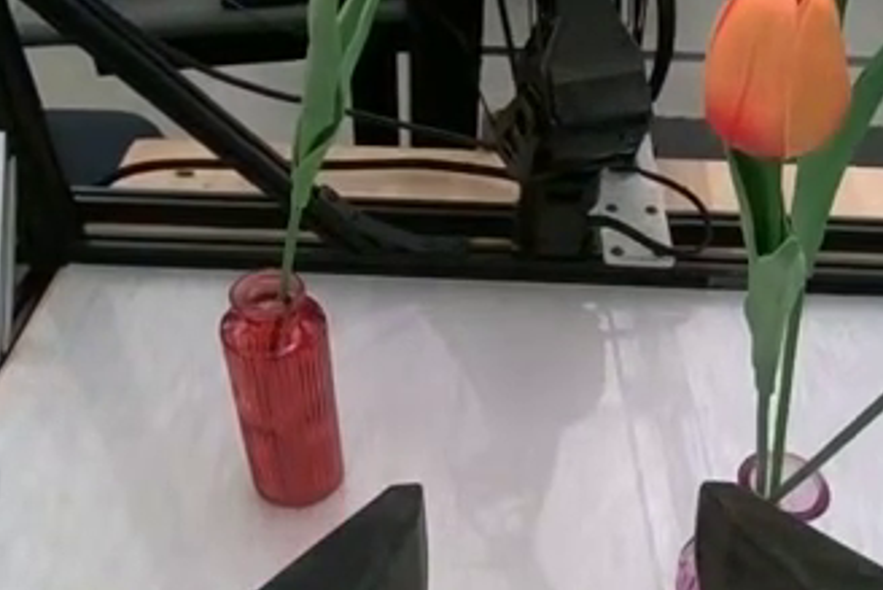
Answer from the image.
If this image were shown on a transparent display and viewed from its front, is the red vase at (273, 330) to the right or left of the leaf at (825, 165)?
Left.
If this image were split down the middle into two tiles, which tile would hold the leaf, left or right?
Right.
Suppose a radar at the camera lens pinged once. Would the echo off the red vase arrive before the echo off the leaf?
No.
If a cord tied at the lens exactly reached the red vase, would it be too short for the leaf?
No.
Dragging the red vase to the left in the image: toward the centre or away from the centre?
Away from the centre.
